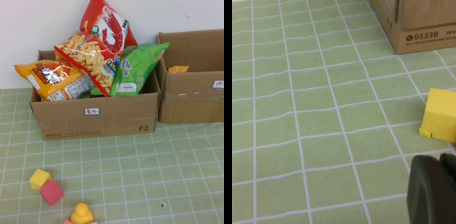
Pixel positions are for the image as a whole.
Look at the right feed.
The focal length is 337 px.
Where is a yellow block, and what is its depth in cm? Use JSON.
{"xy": [445, 114], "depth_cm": 32.7}
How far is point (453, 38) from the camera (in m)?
0.443
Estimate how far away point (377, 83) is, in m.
0.425
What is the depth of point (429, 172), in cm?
9.6
